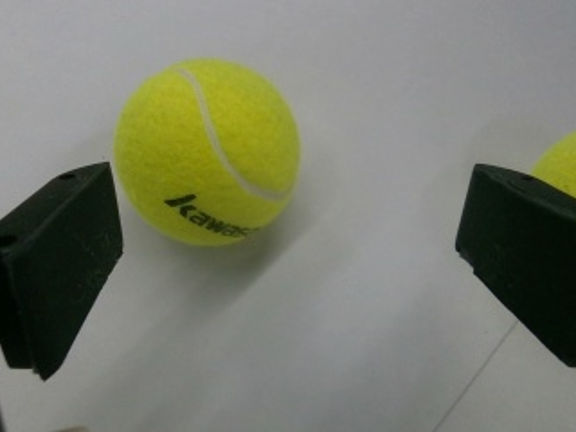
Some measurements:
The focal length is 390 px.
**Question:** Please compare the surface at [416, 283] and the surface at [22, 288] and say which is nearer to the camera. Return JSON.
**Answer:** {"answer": "surface at [22, 288]"}

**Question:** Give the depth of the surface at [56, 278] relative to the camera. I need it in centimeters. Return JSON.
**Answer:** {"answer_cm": 6.9}

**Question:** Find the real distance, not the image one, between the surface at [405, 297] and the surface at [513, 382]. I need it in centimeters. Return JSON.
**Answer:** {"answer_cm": 5.0}

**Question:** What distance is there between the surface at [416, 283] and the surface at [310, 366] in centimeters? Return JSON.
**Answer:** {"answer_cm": 5.7}

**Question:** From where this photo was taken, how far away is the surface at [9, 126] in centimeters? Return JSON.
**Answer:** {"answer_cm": 17.5}

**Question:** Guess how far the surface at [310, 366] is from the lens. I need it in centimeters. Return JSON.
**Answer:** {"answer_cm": 14.7}

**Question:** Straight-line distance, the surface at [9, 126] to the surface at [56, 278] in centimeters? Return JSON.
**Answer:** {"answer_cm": 14.8}

